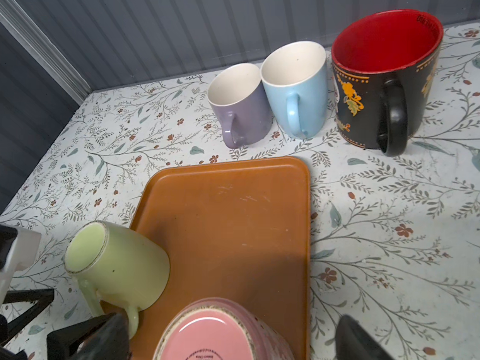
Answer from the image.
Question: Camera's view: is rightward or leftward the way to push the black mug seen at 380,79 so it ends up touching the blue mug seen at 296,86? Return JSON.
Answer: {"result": "leftward"}

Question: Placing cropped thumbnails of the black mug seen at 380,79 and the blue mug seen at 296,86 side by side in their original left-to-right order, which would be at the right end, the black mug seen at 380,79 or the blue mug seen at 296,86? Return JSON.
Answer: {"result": "the black mug"}

